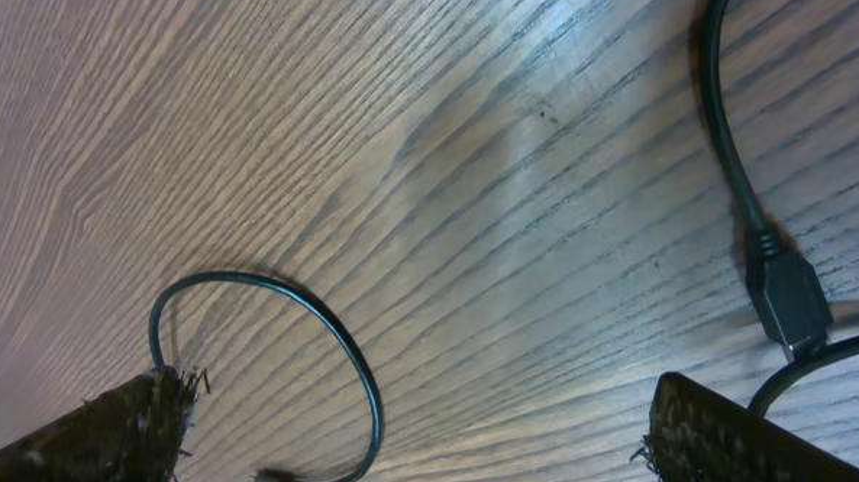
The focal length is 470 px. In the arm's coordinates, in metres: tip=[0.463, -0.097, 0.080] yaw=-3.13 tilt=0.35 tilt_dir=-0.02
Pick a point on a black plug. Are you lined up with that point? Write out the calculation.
Black plug: pixel (782, 282)
Spot straight below the gripper: (509, 230)
Gap right in the image ≈ 0.081 m
Gap up in the image ≈ 0.001 m
Image right, in the arm's axes = (cos(yaw), sin(yaw)) = (cos(-3.13), sin(-3.13)) = (-1.000, -0.012)
Image up, in the arm's axes = (-sin(yaw), cos(yaw)) = (0.012, -1.000)
Move = gap right * image right + gap up * image up = 0.081 * (-1.000, -0.012) + 0.001 * (0.012, -1.000) = (-0.081, -0.002) m
New position = tip + move = (0.463, -0.097) + (-0.081, -0.002) = (0.382, -0.099) m
Length of the move = sqrt((-0.081)^2 + (-0.002)^2) = 0.081 m
Lined up (within 0.02 m)? 0.081 >= 0.02, so no
